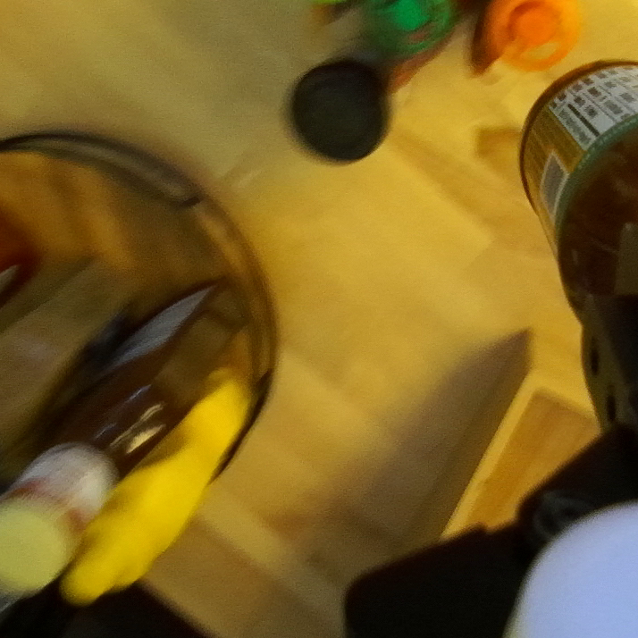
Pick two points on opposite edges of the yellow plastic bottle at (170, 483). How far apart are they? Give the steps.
Real span ≈ 14.8 cm
Edge pixels: (68, 603), (251, 390)
Span in pixels = √((251 − 68)² + (603 − 390)²) = 281 px
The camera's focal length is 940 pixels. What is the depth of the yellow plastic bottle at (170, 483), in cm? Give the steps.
Distance = focal length × real span / span in pixels = 940 × 14.8 / 281 = 49.5 cm
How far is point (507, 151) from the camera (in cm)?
51.0
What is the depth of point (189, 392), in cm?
44.6
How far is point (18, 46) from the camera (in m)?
0.527
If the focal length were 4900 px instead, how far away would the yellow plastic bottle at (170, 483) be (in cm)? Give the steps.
Distance = focal length × real span / span in pixels = 4900 × 14.8 / 281 = 258.1 cm
